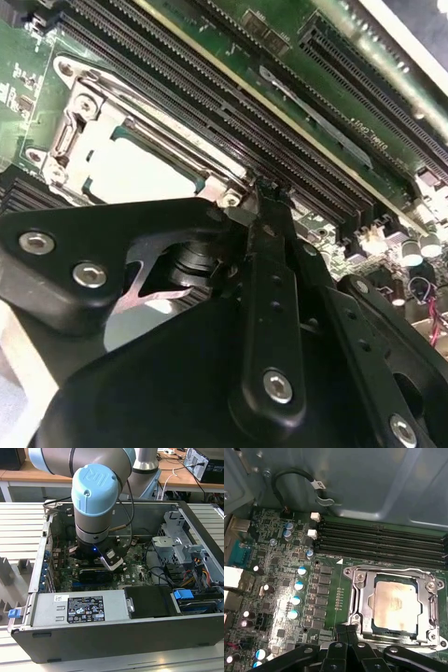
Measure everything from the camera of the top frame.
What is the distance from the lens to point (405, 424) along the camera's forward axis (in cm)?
6.4

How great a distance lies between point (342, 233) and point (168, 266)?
83mm

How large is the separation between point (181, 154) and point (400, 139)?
84mm

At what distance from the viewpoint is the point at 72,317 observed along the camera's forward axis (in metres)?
0.07

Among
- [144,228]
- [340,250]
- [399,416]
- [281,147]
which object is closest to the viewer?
[399,416]

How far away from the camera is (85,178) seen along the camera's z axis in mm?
171

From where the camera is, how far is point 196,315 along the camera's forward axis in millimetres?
78

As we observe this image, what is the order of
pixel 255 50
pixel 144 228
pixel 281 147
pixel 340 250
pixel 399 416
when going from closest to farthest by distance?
pixel 399 416 → pixel 144 228 → pixel 255 50 → pixel 281 147 → pixel 340 250

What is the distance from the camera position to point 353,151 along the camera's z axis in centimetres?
13.0

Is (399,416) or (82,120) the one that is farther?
(82,120)

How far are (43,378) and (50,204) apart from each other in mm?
140

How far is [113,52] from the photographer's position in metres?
0.13

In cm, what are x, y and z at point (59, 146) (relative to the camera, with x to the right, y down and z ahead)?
(-7.1, -3.3, 16.1)

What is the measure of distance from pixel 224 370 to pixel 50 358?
0.099ft

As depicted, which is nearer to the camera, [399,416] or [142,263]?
[399,416]

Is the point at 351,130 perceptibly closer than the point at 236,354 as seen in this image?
No

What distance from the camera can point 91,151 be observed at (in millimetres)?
157

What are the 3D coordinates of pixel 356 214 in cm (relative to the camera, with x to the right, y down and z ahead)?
(5.6, -0.4, 15.3)

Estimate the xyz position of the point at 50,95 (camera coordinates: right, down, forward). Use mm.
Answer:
(-69, -52, 151)

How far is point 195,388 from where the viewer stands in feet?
0.20

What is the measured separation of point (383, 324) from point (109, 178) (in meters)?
0.12

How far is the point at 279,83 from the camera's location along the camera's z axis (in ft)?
0.38

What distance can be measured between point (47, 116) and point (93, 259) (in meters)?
0.11
